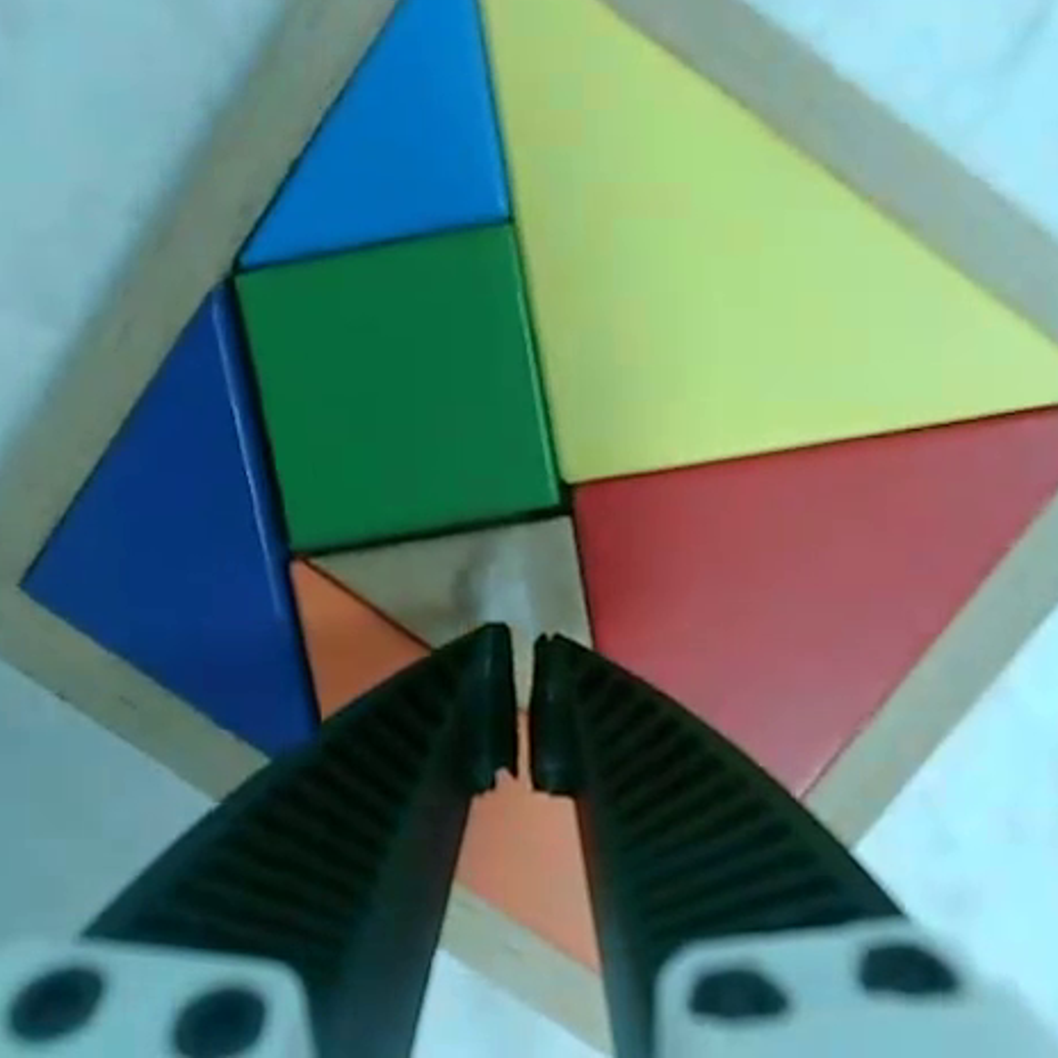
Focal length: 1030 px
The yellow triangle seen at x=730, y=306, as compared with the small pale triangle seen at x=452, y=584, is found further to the right in the image.
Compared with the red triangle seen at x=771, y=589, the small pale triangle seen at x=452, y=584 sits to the left in the photo.
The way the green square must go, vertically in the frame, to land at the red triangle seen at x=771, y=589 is down.
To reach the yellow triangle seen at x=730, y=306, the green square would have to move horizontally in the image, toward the right.
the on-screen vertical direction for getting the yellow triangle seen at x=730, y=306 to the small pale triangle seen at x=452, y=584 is down
